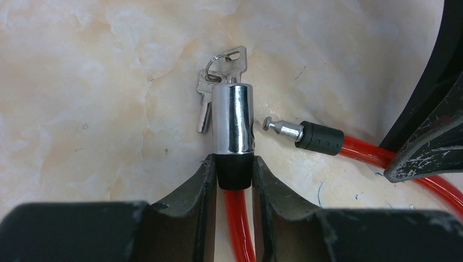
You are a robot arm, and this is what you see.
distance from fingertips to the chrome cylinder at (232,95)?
44 millimeters
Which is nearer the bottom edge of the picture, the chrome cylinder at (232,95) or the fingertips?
the fingertips
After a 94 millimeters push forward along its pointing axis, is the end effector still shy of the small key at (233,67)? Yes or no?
no
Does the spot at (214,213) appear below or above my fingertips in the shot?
below
